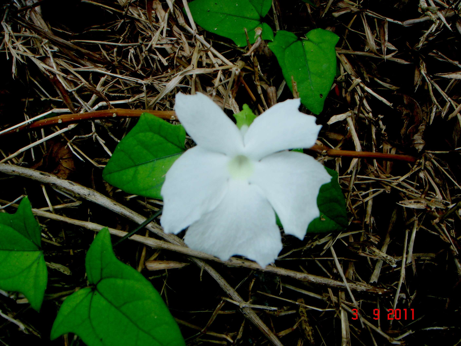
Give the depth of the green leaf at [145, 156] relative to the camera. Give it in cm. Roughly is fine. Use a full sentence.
Along the camera's viewing axis, the green leaf at [145, 156] is 11 centimetres out.
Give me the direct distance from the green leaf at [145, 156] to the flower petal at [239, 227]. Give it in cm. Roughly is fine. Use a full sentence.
The segment joining the green leaf at [145, 156] and the flower petal at [239, 227] has a length of 4 centimetres.
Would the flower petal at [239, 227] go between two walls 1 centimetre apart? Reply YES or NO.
NO.
